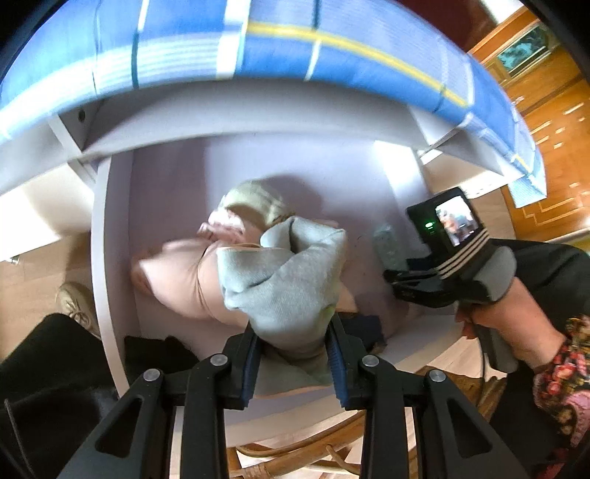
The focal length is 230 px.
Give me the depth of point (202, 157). about 29.6 centimetres
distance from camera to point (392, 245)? about 31.4 centimetres
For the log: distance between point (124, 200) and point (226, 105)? about 18.1 centimetres
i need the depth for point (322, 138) about 36.8 centimetres
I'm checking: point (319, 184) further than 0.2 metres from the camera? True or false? true
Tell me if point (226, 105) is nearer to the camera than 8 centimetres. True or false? false
